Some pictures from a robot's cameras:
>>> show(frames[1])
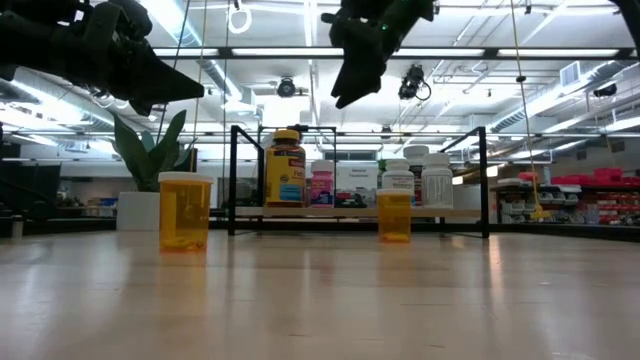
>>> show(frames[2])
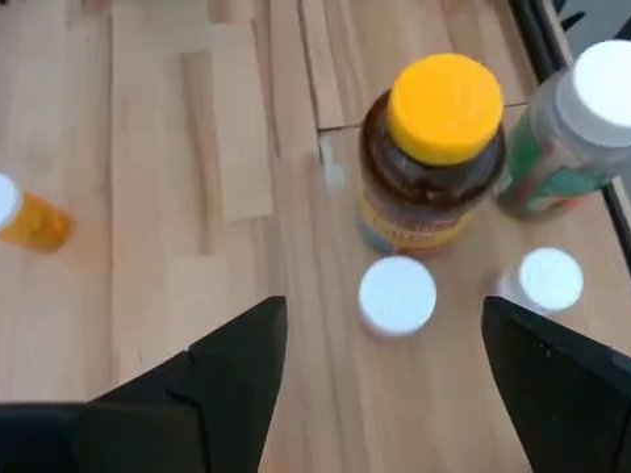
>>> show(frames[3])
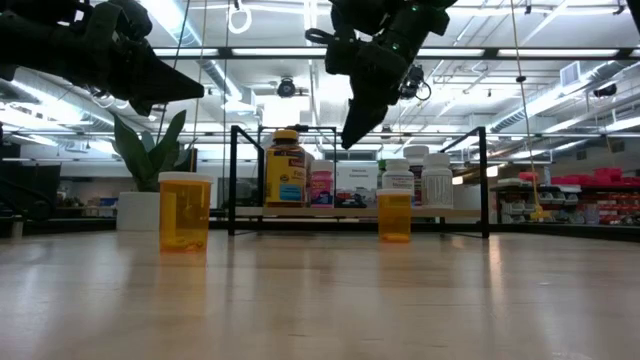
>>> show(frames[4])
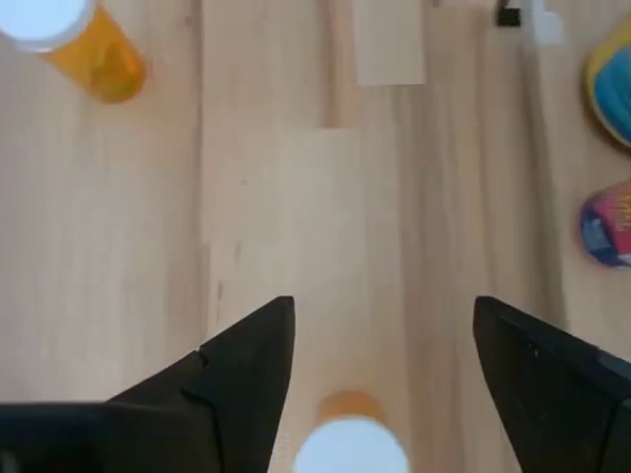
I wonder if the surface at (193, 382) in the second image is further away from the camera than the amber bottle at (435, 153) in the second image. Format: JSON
{"value": false}
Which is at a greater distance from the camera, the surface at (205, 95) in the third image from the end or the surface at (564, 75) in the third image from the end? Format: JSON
{"value": "surface at (205, 95) in the third image from the end"}
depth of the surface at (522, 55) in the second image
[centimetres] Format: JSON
{"value_cm": 38.7}
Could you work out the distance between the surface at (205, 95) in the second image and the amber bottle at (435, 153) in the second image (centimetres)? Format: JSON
{"value_cm": 29.0}
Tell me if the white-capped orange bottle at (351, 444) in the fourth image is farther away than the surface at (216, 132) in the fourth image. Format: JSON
{"value": false}
